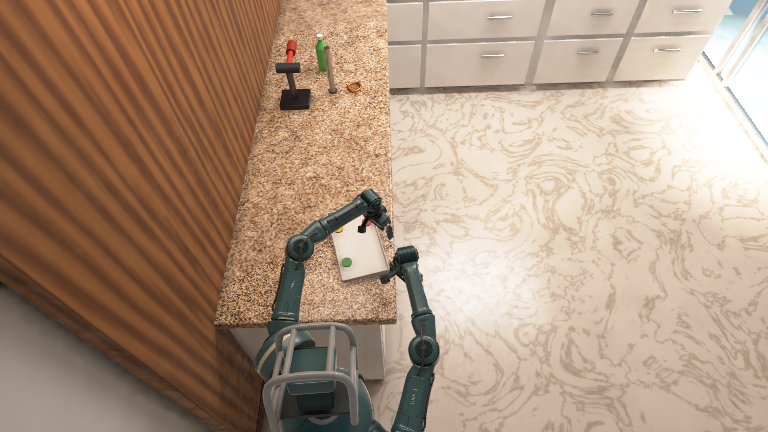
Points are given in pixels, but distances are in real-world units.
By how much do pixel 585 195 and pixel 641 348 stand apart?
1106 millimetres

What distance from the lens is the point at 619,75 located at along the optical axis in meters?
3.86

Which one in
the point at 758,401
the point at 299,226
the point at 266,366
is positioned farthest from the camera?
the point at 758,401

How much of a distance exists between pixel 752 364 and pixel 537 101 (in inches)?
91.67

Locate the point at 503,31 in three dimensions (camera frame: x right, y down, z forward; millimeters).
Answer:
(894, -1381, 3518)

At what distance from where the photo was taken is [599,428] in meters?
2.41

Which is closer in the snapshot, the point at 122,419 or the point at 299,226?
the point at 122,419

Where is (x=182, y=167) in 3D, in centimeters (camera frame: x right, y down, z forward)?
(-68.9, -16.6, 160.7)

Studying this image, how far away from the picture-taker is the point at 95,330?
1.13 meters

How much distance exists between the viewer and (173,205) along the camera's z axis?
1.53 m

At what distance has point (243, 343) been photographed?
7.008 ft

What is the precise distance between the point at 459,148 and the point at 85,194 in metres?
2.86

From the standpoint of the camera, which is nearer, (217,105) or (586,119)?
(217,105)

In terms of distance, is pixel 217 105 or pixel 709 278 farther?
pixel 709 278

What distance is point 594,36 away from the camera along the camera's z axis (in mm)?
3648

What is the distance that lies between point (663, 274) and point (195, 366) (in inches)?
107.04

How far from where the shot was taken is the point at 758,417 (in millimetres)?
2421

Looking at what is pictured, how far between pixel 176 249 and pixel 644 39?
366.7 centimetres

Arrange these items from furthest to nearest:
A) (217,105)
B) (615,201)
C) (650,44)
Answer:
(650,44) → (615,201) → (217,105)

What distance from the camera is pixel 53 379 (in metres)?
1.08

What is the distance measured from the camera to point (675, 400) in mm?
2482

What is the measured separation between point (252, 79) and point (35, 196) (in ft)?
5.52

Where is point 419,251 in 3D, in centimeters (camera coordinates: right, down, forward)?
(23.2, 23.2, 307.1)
